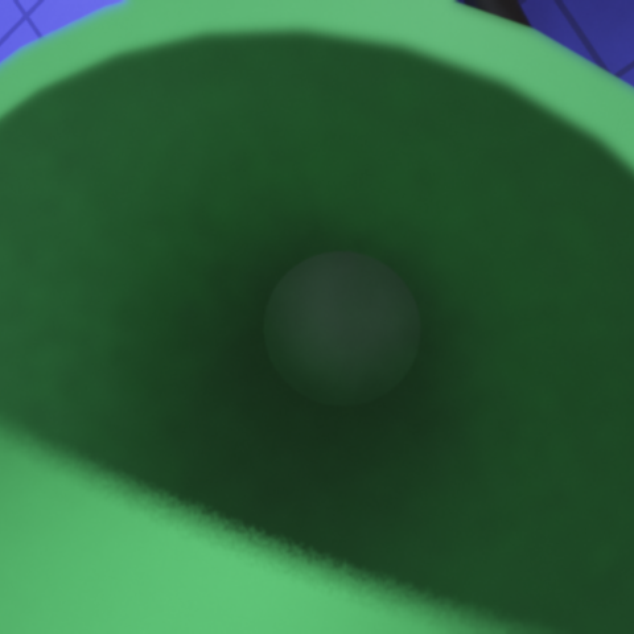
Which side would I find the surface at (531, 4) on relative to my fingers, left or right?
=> Right.
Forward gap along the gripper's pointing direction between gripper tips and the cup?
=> 17 mm.
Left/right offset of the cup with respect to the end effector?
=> Left: 7 mm.
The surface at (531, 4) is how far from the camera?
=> 121 mm.
